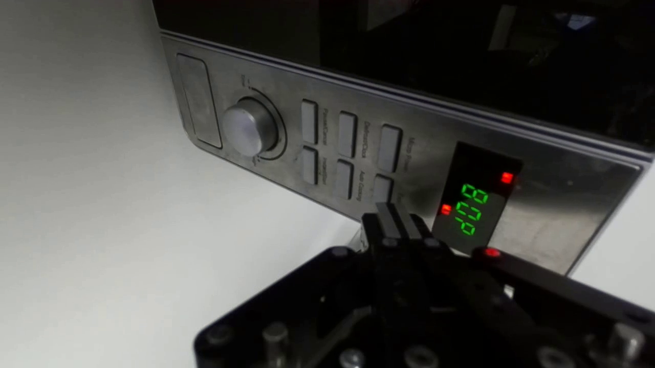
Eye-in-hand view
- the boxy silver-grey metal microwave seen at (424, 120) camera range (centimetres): 15.0
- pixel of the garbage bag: no garbage bag visible
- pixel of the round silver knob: (245, 128)
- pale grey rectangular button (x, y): (383, 189)
